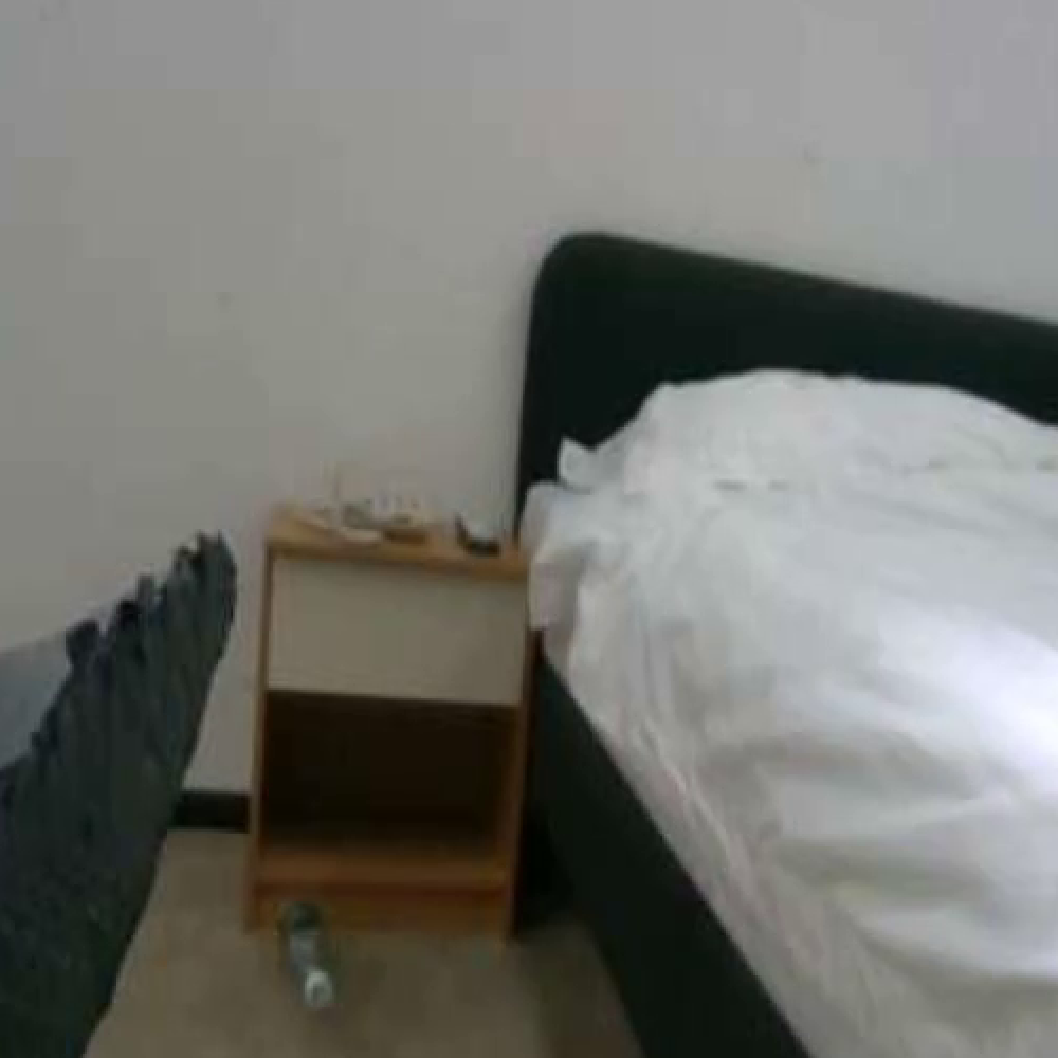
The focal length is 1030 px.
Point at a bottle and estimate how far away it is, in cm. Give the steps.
Pixel: (301, 932)
Edges: (295, 902), (318, 1009)
Span in the image = √((318 − 295)² + (1009 − 902)²) = 109 px
Real span ≈ 14.0 cm
Distance = focal length × real span ÷ span in the image = 1030 × 14.0 ÷ 109 = 132.3 cm
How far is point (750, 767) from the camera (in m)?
0.774
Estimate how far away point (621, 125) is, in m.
1.781
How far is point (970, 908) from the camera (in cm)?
52.7
